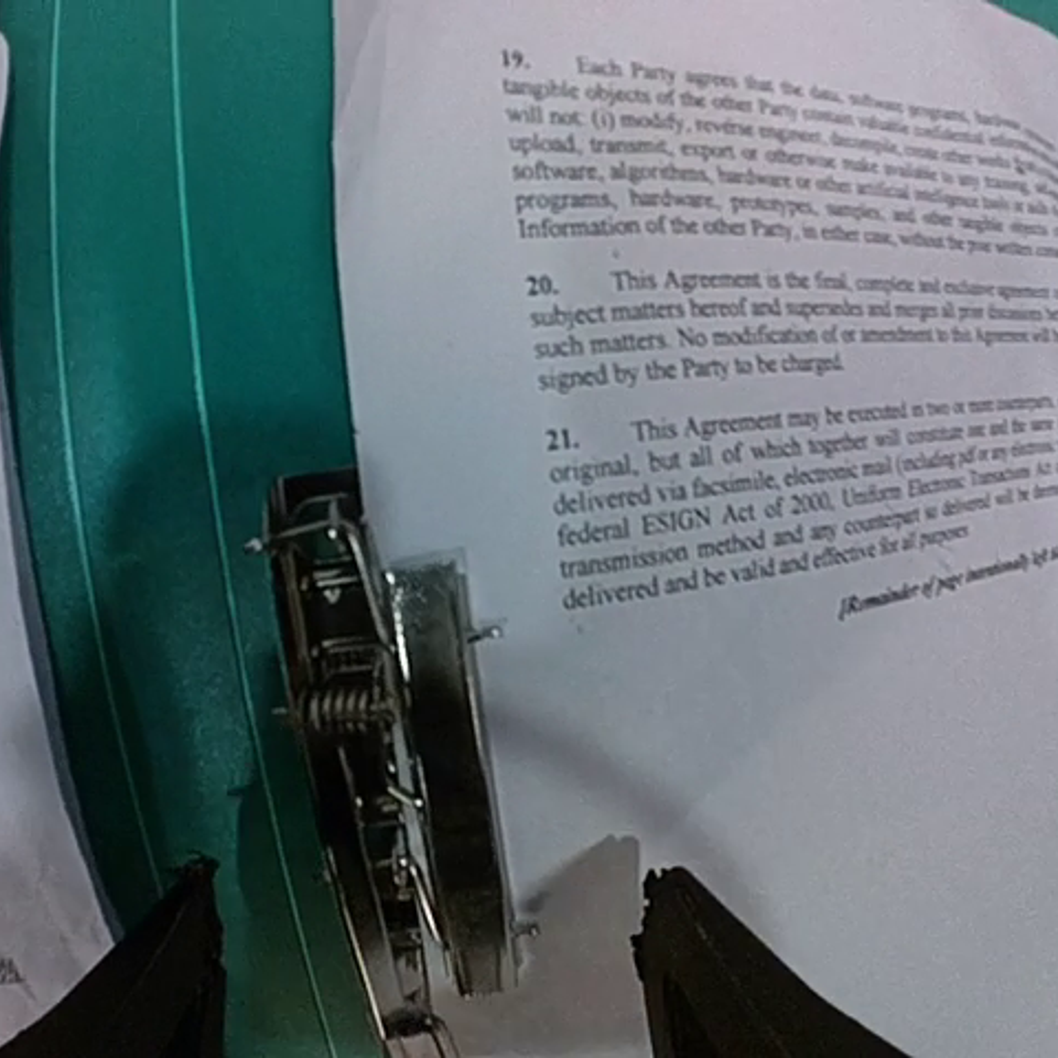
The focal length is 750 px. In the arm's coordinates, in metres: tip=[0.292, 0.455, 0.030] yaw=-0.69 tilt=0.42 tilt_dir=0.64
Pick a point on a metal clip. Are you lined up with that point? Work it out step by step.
Metal clip: at (389, 750)
Going straight down, the gripper lands at: (428, 893)
Gap right in the picture ≈ -0.005 m
Gap up in the picture ≈ 0.023 m
Picture right, in the arm's axes = (cos(yaw), sin(yaw)) = (cos(-0.69), sin(-0.69)) = (0.771, -0.637)
Picture up, in the arm's axes = (-sin(yaw), cos(yaw)) = (0.637, 0.771)
Move = gap right × picture right + gap up × picture up = -0.005 × (0.771, -0.637) + 0.023 × (0.637, 0.771) = (0.011, 0.021) m
Target = tip + move = (0.292, 0.455) + (0.011, 0.021) = (0.303, 0.476) m
Length of the move = √(0.011² + 0.021²) = 0.024 m
Lined up (within 0.02 m)? 0.024 ≥ 0.02, so no
